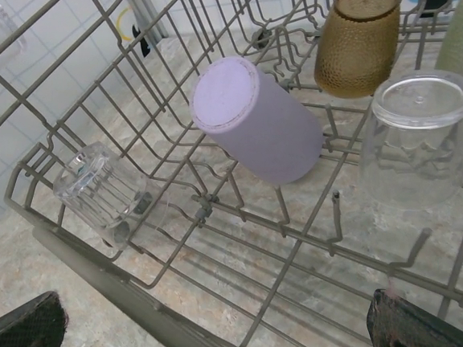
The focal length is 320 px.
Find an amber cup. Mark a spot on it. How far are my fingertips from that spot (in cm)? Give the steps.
Where the fingertips would meet: pixel (215, 308), depth ≈ 9.5 cm
Amber cup: pixel (360, 32), depth ≈ 25.5 cm
Ahead = object depth − fingertip depth = 25.5 − 9.5 = 16.0 cm
Right of the fingertips ≈ 12.2 cm
Down from the fingertips ≈ -16.7 cm
Distance = √(ahead² + right² + down²) = √(16.0² + 12.2² + (-16.7)²) = 26.1 cm
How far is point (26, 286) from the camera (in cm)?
43.1
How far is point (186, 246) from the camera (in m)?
0.351
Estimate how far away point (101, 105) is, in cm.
65.9
